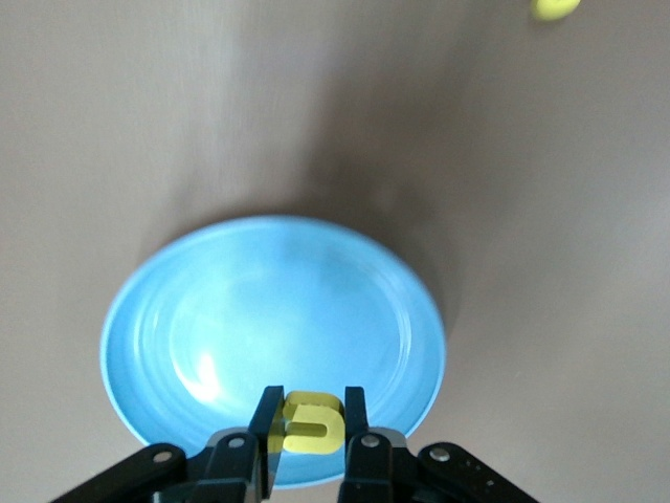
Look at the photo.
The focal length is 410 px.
### At what distance from the camera does pixel (247,367) appear? Give it in millimeters. No need to be exact. Say it as you would aloud.
Two hundred fifty-seven millimetres.

### Is pixel (19,443) more remote from the camera than pixel (630,68)?
Yep.

### What's nearer the camera in this picture, pixel (535,454) or pixel (469,478)?
Pixel (469,478).

